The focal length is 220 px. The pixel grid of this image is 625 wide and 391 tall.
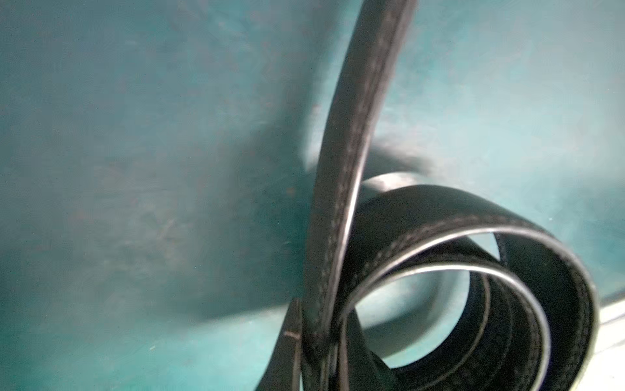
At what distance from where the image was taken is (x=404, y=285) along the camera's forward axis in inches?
4.64

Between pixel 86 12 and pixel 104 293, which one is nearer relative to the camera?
pixel 86 12

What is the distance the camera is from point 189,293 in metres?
0.098

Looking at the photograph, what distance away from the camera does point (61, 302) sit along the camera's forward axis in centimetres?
8.9

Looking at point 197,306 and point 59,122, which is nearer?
point 59,122

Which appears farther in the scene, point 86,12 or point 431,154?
point 431,154

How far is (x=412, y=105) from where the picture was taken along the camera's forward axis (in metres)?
0.094

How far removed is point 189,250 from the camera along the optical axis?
9.3 cm

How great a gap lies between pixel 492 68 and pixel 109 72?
0.150m

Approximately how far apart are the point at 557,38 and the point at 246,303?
18.3cm

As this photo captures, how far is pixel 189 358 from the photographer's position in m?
0.106

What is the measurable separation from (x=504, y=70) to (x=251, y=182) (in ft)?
0.395

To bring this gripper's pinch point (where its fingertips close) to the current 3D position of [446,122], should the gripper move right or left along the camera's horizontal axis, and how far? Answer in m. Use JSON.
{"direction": "right", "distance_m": 0.061}

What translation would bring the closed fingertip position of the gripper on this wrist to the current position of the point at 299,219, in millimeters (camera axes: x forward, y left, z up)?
(3, 5, 39)

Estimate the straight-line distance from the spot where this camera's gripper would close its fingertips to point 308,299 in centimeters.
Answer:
3.6

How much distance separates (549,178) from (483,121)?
0.057m

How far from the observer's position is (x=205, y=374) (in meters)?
0.111

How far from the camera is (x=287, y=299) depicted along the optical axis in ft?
0.354

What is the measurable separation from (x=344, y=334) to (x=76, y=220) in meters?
0.104

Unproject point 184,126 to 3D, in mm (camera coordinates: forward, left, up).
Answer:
(81, 46, 22)

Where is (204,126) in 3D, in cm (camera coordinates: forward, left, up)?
(8.2, 4.0, 2.2)

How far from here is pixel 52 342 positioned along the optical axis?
0.092 meters

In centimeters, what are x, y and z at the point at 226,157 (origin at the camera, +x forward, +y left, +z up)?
(8.6, 3.3, 1.2)

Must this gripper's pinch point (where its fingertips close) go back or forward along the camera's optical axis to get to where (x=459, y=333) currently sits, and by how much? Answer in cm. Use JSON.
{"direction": "forward", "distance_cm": 2.6}

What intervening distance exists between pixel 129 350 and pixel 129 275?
37 millimetres
